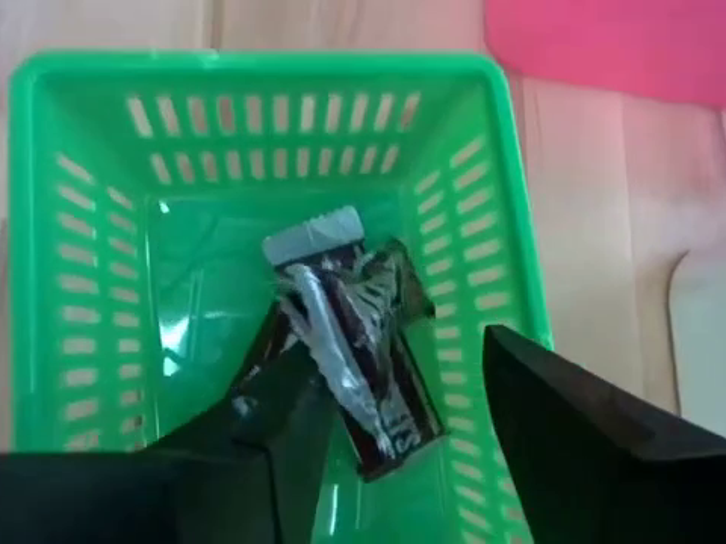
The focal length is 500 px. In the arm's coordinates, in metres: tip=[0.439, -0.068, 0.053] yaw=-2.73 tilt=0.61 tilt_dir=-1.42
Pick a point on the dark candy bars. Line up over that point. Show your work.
Dark candy bars: at (345, 348)
Going straight down, the gripper lands at: (388, 361)
Offset right in the image: about -0.013 m
Offset up in the image: about 0.003 m
Image right, in the arm's axes = (cos(yaw), sin(yaw)) = (cos(-2.73), sin(-2.73)) = (-0.916, -0.400)
Image up, in the arm's axes = (-sin(yaw), cos(yaw)) = (0.400, -0.916)
Move = offset right * image right + offset up * image up = -0.013 * (-0.916, -0.400) + 0.003 * (0.400, -0.916) = (0.013, 0.002) m
Target = tip + move = (0.439, -0.068) + (0.013, 0.002) = (0.452, -0.066) m
Length of the move = sqrt(0.013^2 + 0.002^2) = 0.013 m
Lined up before moving (within 0.02 m)? 0.013 < 0.02, so yes
